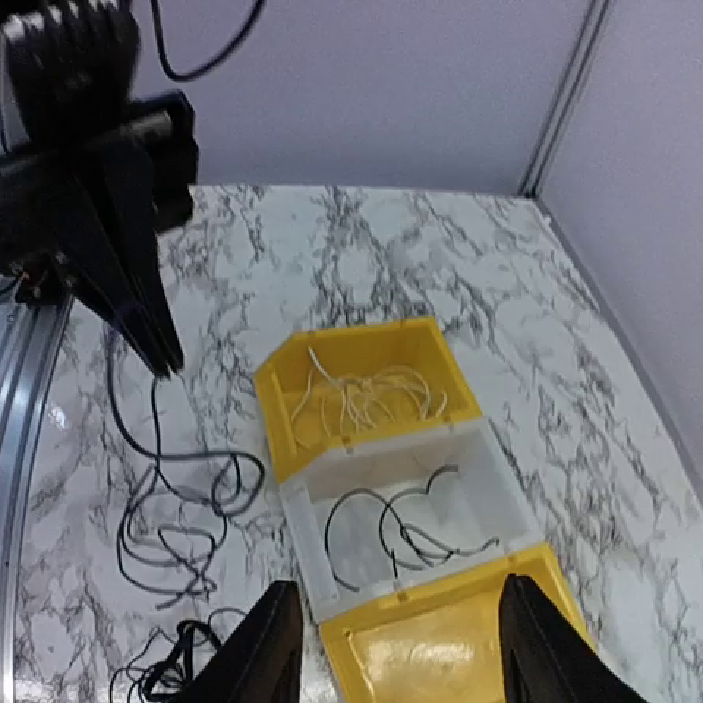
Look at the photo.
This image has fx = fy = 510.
You're trying to reach the translucent white bin at 473,508. Move left or right? Answer in JSON. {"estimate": "right"}
How far the fingers are from the yellow tray at 366,350? [cm] Answer in JSON. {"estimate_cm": 40}
remaining gripper advance to the translucent white bin at 473,508? [cm] Answer in JSON. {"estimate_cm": 27}
